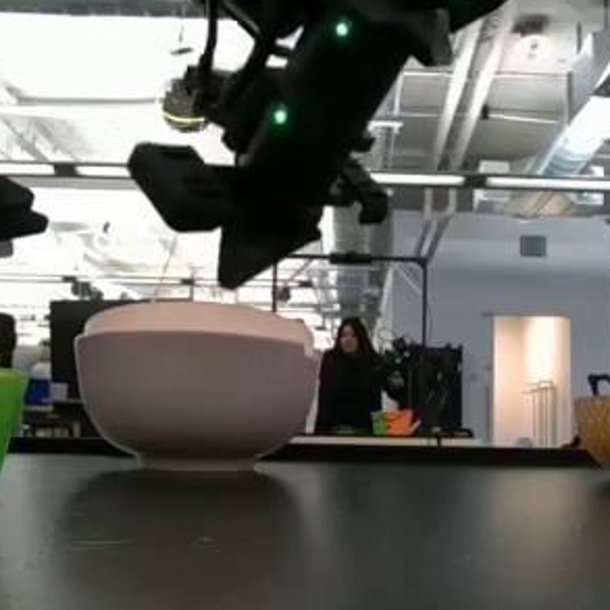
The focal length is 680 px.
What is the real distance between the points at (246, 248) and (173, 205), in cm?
8.5
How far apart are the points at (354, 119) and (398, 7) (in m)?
0.06
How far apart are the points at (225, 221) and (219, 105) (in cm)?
8.6
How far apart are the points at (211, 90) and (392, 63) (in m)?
0.11
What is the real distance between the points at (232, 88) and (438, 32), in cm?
12.8
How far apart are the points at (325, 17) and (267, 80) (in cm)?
5.5
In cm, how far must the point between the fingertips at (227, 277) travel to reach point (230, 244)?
3.6
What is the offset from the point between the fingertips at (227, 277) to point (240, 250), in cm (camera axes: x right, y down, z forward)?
1.6, -1.3, -3.8
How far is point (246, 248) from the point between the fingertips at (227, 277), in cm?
5.2
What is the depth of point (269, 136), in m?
0.39
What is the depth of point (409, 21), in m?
0.34
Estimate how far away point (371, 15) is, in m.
0.34
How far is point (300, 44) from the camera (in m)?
0.37
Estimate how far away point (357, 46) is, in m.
0.35
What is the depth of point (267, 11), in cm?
37.0
